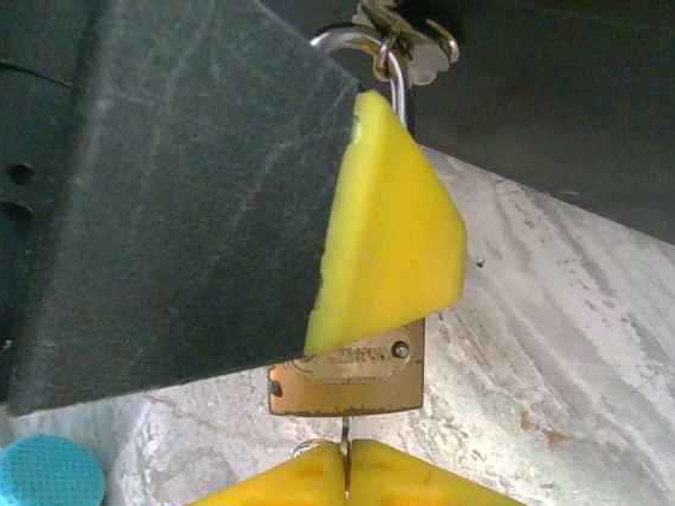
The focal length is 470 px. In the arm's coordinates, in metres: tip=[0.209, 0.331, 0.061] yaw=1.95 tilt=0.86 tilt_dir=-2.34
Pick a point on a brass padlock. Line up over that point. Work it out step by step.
Brass padlock: at (346, 379)
Where the gripper would land: (416, 459)
Offset right in the picture ≈ 0.006 m, ignoring height (the point only appears left of the landing spot because of the viewpoint)
Offset up in the picture ≈ 0.016 m
Picture right, in the arm's axes = (cos(yaw), sin(yaw)) = (cos(1.95), sin(1.95)) = (-0.370, 0.929)
Picture up, in the arm's axes = (-sin(yaw), cos(yaw)) = (-0.929, -0.370)
Move = offset right × picture right + offset up × picture up = 0.006 × (-0.370, 0.929) + 0.016 × (-0.929, -0.370) = (-0.017, 0.000) m
Goal = tip + move = (0.209, 0.331) + (-0.017, 0.000) = (0.192, 0.331) m
Length of the move = √((-0.017)² + 0.000²) = 0.017 m
Lined up to begin with (within 0.02 m)? 0.017 < 0.02, so yes
